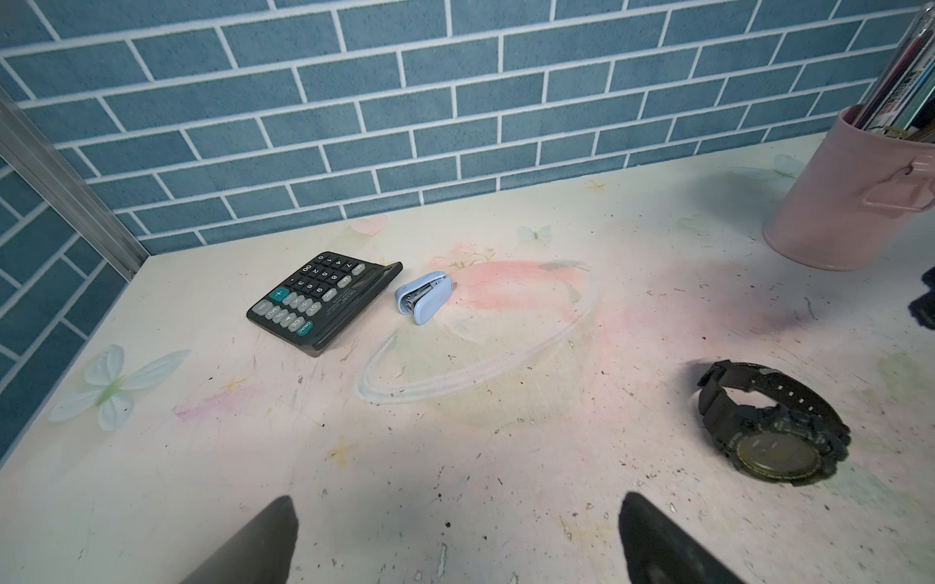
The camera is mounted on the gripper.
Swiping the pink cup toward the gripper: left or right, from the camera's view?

left

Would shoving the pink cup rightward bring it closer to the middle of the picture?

no

